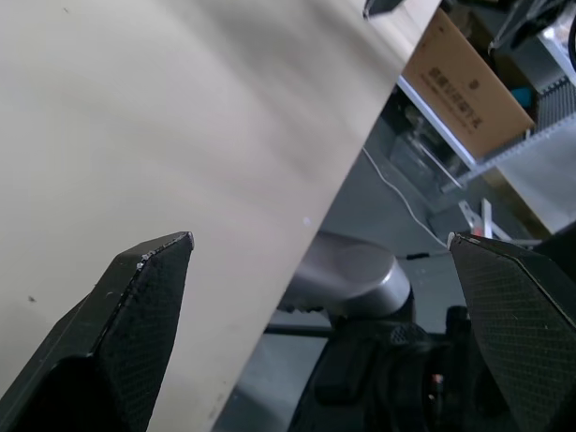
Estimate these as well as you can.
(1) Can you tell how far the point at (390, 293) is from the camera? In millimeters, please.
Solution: 387 millimeters
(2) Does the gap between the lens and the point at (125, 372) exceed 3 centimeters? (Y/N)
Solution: Y
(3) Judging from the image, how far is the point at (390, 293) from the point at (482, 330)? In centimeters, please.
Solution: 31.2 centimeters
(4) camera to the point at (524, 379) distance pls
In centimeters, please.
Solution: 7.0 centimeters
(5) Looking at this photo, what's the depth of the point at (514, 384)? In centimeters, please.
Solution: 7.3 centimeters
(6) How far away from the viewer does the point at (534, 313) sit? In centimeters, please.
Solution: 6.7 centimeters
